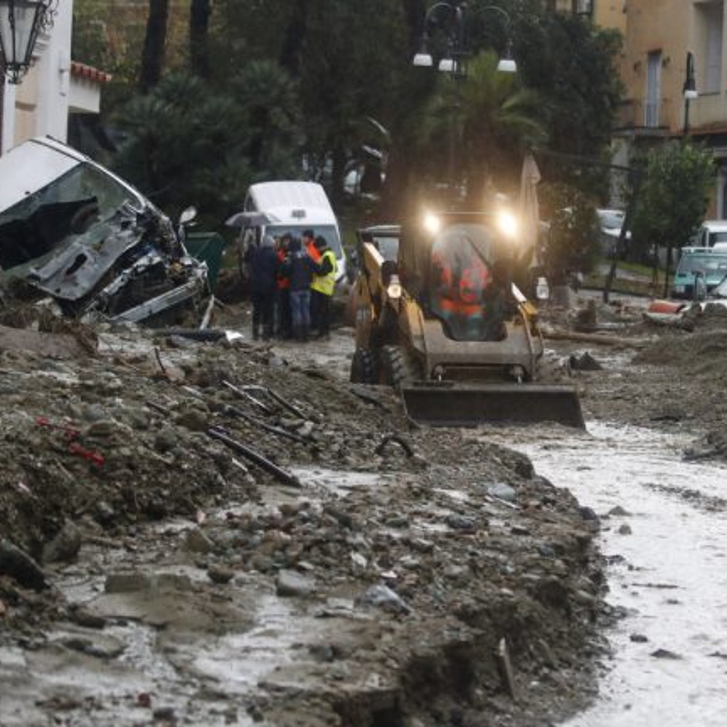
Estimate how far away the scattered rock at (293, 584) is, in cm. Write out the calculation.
Endpoints: (275, 580), (316, 587)
Actual span ≈ 17.8 cm
Span in the image = √((316 − 275)² + (587 − 580)²) = 42 px
Focal length ≈ 2100 px
Depth = focal length × actual span ÷ span in the image = 2100 × 17.8 ÷ 42 = 890.0 cm
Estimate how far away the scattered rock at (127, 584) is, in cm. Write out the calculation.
Endpoints: (104, 584), (149, 581)
Actual span ≈ 18.5 cm
Span in the image = √((149 − 104)² + (584 − 581)²) = 45 px
Depth = focal length × actual span ÷ span in the image = 2100 × 18.5 ÷ 45 = 863.3 cm
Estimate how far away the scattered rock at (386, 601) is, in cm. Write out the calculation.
Endpoints: (361, 594), (411, 611)
Actual span ≈ 22.7 cm
Span in the image = √((411 − 361)² + (611 − 594)²) = 53 px
Depth = focal length × actual span ÷ span in the image = 2100 × 22.7 ÷ 53 = 899.4 cm
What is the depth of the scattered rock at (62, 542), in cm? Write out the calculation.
Endpoints: (79, 525), (43, 563)
Actual span ≈ 22.4 cm
Span in the image = √((79 − 43)² + (563 − 525)²) = 52 px
Depth = focal length × actual span ÷ span in the image = 2100 × 22.4 ÷ 52 = 904.6 cm
